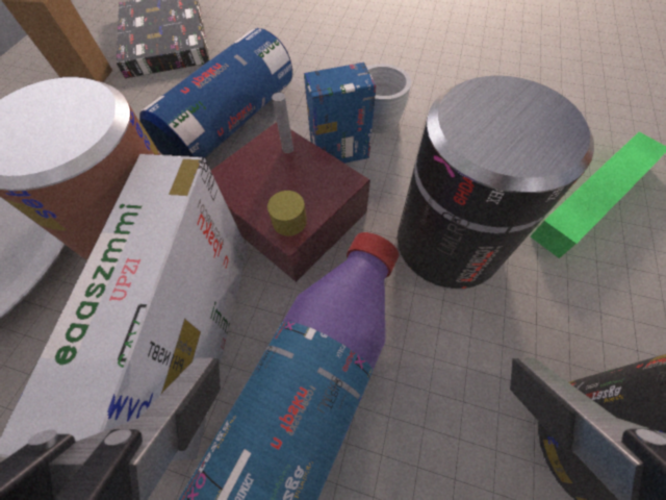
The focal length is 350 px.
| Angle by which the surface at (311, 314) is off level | 22° |
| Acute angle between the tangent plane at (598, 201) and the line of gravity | 90° |
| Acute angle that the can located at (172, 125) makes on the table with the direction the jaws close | 56° |
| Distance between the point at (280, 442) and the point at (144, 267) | 9.2 centimetres |
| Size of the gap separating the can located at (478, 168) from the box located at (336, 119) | 6.2 centimetres |
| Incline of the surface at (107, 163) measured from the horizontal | 90° |
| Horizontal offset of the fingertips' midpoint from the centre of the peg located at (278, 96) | 17.2 centimetres |
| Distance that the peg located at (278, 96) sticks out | 4.3 centimetres |
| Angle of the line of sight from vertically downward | 29° |
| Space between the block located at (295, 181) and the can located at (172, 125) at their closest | 3.3 centimetres |
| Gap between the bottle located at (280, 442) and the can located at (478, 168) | 1.1 centimetres |
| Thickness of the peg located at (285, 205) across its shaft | 2.2 centimetres |
